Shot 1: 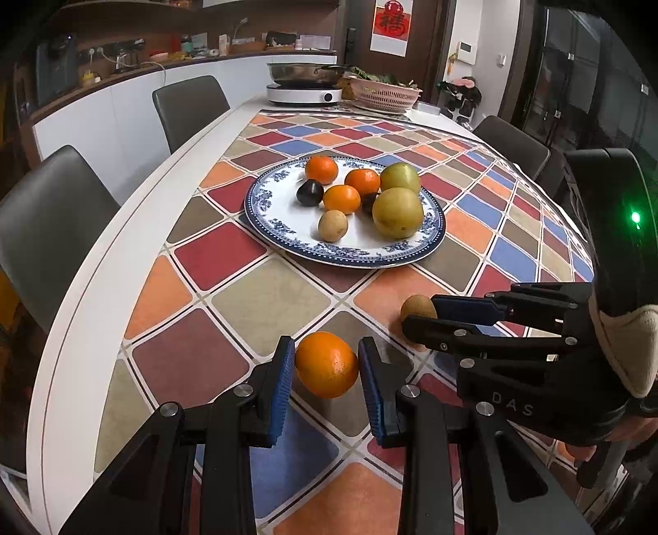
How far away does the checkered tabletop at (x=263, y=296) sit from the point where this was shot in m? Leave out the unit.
0.187
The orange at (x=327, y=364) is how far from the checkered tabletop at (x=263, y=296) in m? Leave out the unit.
0.092
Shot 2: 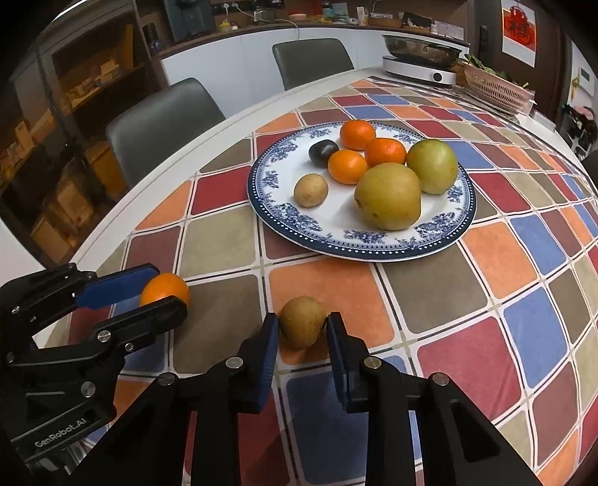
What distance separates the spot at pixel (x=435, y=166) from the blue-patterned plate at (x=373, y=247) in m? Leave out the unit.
0.092
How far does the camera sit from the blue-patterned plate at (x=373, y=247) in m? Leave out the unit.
0.145
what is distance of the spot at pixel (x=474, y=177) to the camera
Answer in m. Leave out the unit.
0.197
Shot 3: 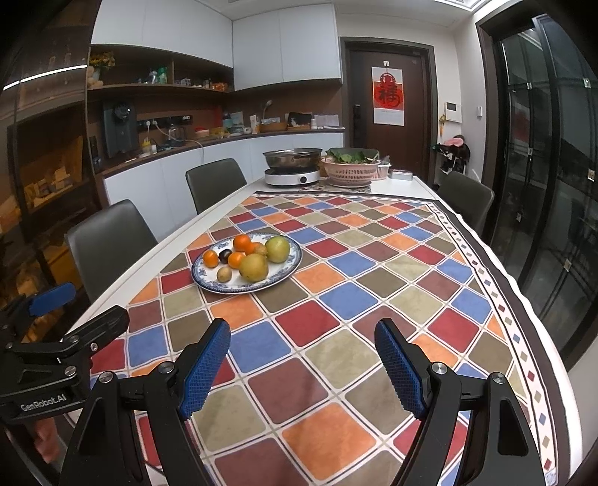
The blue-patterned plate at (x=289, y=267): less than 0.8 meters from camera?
Yes.
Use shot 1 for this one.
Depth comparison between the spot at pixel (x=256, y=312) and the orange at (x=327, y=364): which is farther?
spot at pixel (x=256, y=312)
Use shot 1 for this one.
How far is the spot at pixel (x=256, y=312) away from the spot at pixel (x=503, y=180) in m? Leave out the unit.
0.566
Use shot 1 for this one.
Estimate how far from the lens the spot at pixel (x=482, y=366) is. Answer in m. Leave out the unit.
0.088
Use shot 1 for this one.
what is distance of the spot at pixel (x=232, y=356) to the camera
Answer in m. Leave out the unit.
0.154
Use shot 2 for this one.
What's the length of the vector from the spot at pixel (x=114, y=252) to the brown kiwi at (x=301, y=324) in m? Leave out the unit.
0.236
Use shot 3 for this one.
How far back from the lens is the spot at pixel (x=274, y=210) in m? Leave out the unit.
0.709
